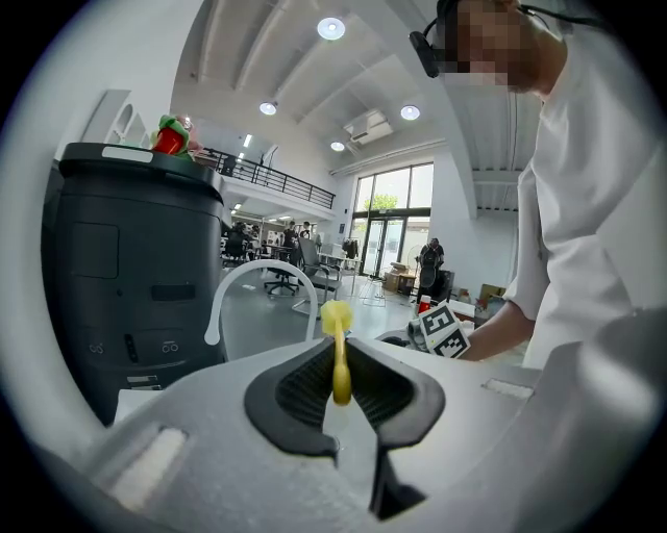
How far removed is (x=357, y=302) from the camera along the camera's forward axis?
289.4 centimetres

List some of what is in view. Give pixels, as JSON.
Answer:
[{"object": "brush", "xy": [336, 331]}]

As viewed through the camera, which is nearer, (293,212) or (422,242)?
(422,242)

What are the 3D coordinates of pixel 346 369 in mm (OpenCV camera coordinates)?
(7, 70, 91)

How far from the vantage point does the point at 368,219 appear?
5.826 m

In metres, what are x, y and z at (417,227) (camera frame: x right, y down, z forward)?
(2.517, -1.064, 4.546)

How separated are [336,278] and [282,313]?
3.062 feet

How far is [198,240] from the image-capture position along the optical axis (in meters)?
0.339

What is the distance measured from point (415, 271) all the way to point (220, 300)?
16.001 feet

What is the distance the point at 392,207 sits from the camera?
5.115 m

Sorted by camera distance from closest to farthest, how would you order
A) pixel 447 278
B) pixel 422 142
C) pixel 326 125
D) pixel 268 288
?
pixel 268 288 → pixel 447 278 → pixel 422 142 → pixel 326 125

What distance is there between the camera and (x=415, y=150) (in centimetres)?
384.8

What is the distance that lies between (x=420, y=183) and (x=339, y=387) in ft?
18.474

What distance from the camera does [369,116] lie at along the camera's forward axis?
3572 millimetres

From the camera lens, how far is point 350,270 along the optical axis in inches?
217.78

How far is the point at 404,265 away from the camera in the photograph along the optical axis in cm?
419.8

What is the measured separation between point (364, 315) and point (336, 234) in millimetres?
4642

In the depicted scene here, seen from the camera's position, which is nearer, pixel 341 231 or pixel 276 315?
pixel 276 315
